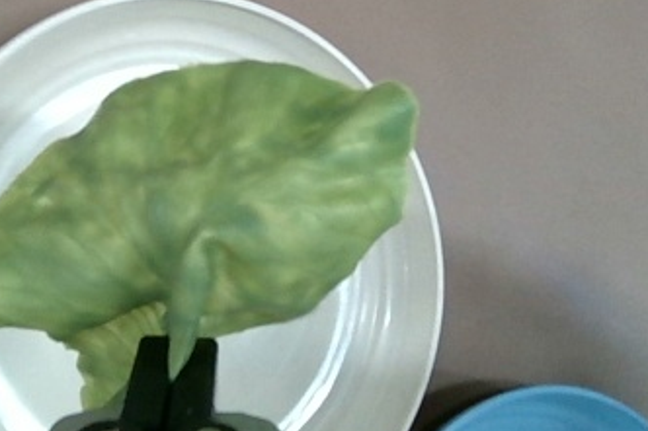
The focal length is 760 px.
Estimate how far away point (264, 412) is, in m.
0.27
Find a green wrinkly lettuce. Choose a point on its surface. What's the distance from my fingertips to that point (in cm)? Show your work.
Where the fingertips would meet: pixel (177, 405), depth ≈ 16.4 cm
Green wrinkly lettuce: pixel (225, 190), depth ≈ 14.5 cm
Forward = object depth − fingertip depth = 14.5 − 16.4 = -1.9 cm
Right of the fingertips ≈ 1.0 cm
Down from the fingertips ≈ -4.9 cm
Total distance = √(forward² + right² + down²) = √((-1.9)² + 1.0² + (-4.9)²) = 5.3 cm
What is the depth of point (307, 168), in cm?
14.3
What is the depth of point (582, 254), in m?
0.34
